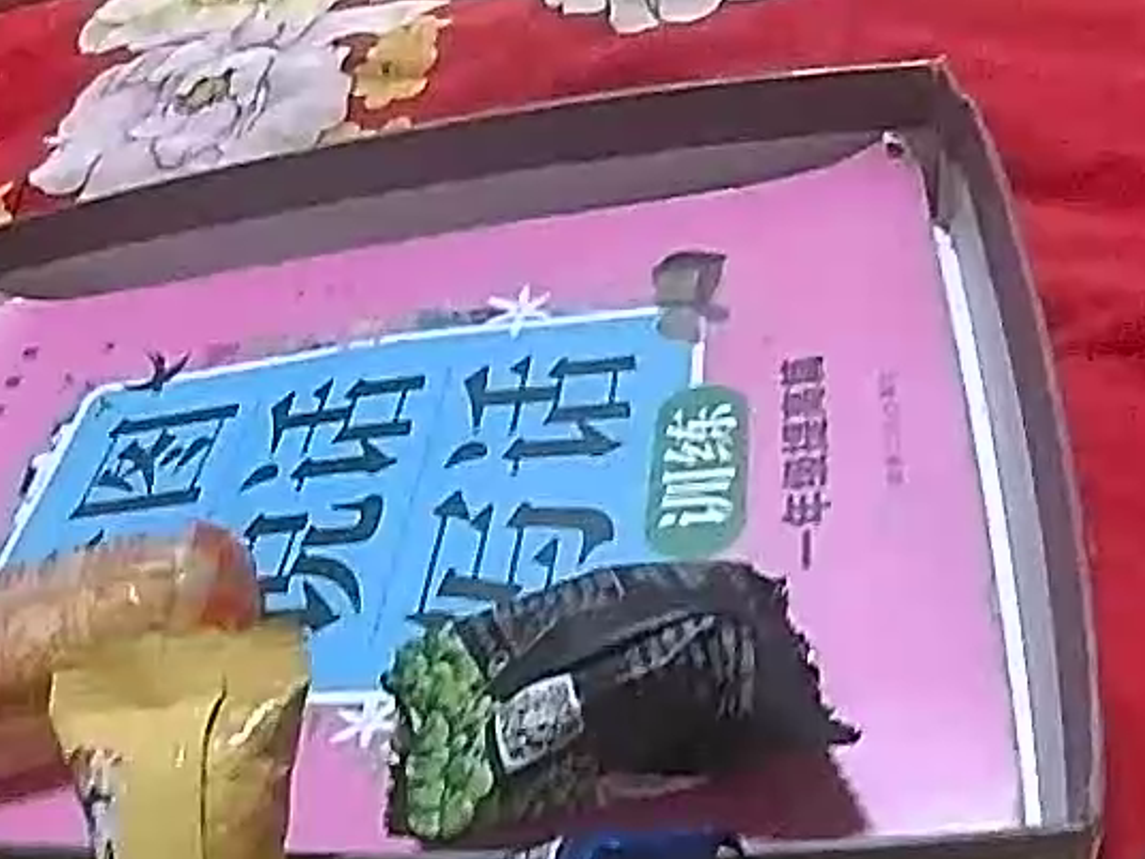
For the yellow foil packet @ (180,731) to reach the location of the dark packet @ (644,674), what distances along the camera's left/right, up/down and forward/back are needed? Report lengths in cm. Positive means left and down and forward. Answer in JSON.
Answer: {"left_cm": -6.4, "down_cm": -0.7, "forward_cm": 2.3}
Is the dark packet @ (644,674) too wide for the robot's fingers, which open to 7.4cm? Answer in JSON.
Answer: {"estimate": false}
